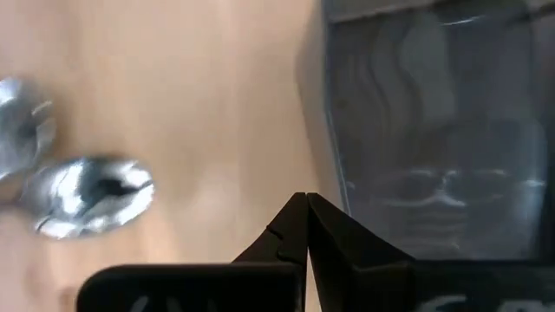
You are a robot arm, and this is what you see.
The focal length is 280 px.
1. i need the depth for the point at <75, 109>
In mm, please. No need to be exact. Return JSON.
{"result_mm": 130}
2. Can you estimate how far the point at <538, 133> is from the point at <15, 263> in mm? No need to be exact. Return JSON.
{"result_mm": 289}
3. How far does the point at <225, 180> lie from the point of view of this shot in mm? No need to be exact. Return JSON.
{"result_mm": 145}
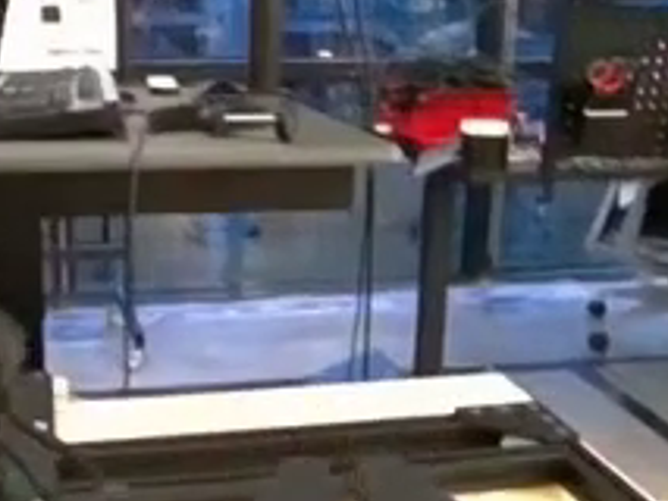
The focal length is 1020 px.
4. i need the depth for the point at <519, 299>
In mm, please. No need to be exact. Return JSON.
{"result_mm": 3767}
5. Can you estimate how far the point at <594, 214> is from the point at <547, 305> in mm? No need to be exact. Return JSON.
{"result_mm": 365}
6. How far does the point at <594, 214> lie from the point of view of this shot in mm? No need to be exact. Return JSON.
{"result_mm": 3752}
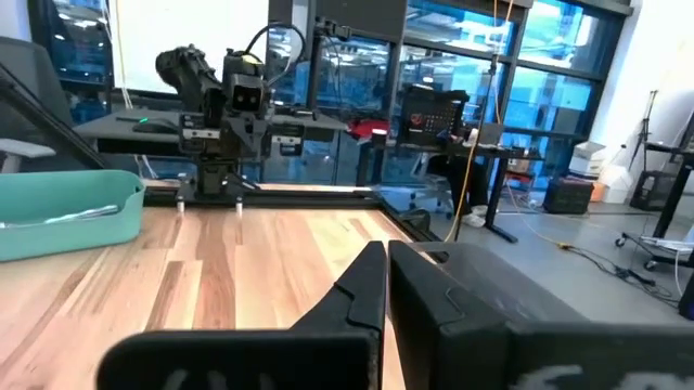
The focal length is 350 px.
7. i need the depth for the point at <638, 250>
In mm, please. No need to be exact. Return JSON.
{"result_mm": 3274}
8. Can you estimate how far the point at <195, 83> is from the point at <18, 223> in mm? No need to be exact. Return JSON.
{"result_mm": 357}
9. How far does the point at <195, 83> lie from the point of view of this shot in mm? No need to be exact. Return JSON.
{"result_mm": 674}
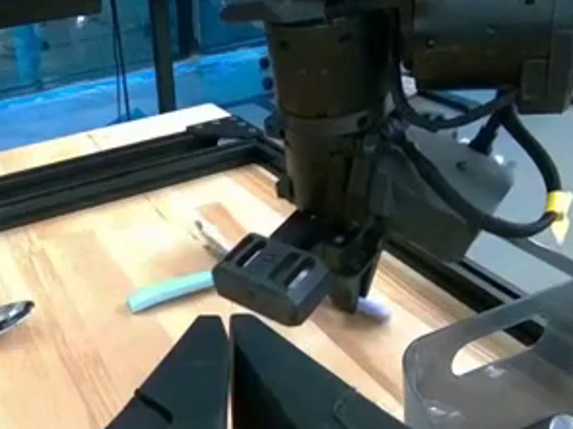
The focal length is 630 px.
10. i need the depth for the point at <37, 78>
In mm, please. No need to be exact. Return JSON.
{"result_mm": 3270}
11. Can you estimate how far the point at <375, 90> is from the point at <37, 78> in mm? No need to be exact. Return JSON.
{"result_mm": 3342}
12. How far does the point at <323, 350> lie from the point of view of this shot in mm? No need to be exact. Return JSON.
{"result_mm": 397}
